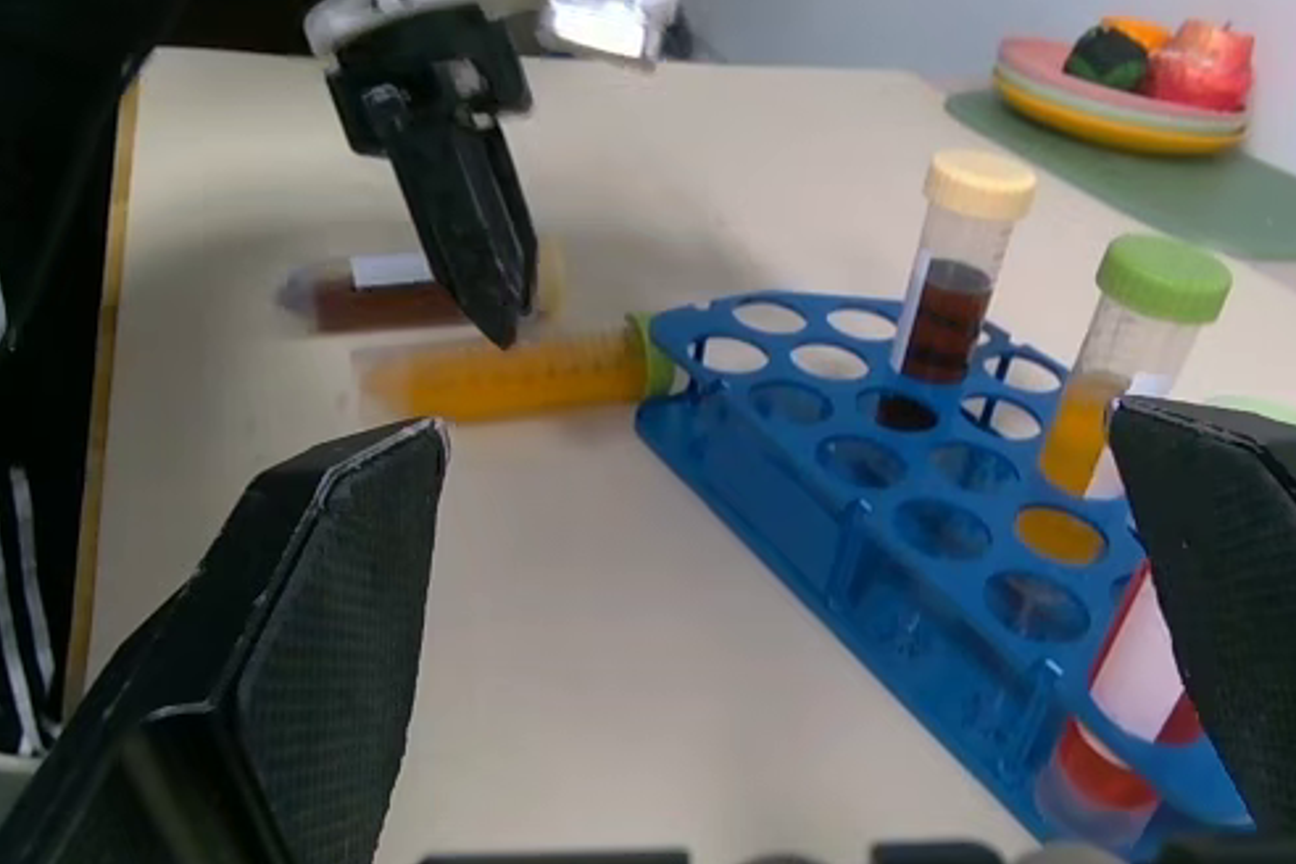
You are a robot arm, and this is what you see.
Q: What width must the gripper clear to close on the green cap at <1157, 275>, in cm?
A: 3.4 cm
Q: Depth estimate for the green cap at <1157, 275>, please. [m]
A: 0.277 m
